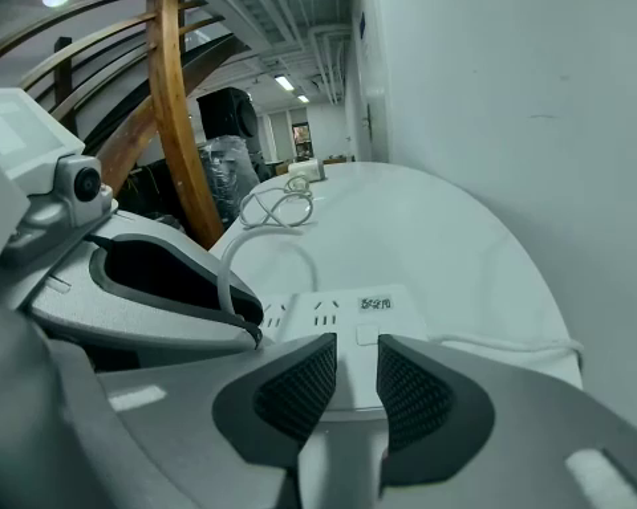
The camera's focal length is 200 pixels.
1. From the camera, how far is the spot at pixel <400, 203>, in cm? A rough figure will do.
37 centimeters
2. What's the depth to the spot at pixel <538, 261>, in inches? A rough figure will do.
7 inches
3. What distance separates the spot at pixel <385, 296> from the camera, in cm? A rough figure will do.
15 centimeters
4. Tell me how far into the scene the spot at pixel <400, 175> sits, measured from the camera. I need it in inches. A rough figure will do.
22 inches
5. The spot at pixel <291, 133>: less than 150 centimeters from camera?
no
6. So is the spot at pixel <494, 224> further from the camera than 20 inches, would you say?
no
